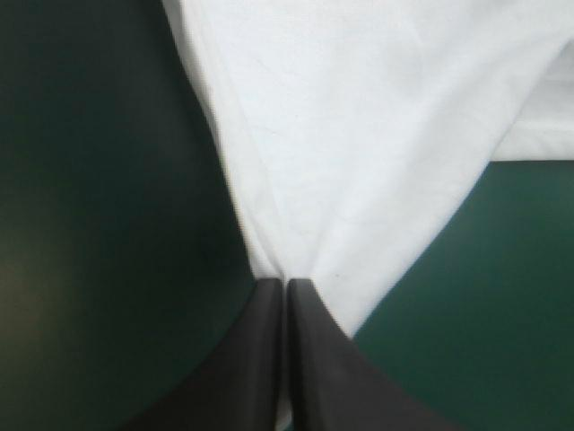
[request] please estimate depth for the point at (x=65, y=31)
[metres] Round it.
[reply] Its depth is about 0.20 metres.
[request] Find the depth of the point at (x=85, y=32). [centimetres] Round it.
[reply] About 20 centimetres from the camera.
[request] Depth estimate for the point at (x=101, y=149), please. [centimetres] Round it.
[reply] I'd estimate 21 centimetres.
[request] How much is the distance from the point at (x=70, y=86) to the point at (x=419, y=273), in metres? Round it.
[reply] Roughly 0.19 metres in a straight line.
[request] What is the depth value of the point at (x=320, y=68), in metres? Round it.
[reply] 0.21 metres, roughly.
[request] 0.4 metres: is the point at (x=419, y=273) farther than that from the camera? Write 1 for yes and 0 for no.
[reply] 0
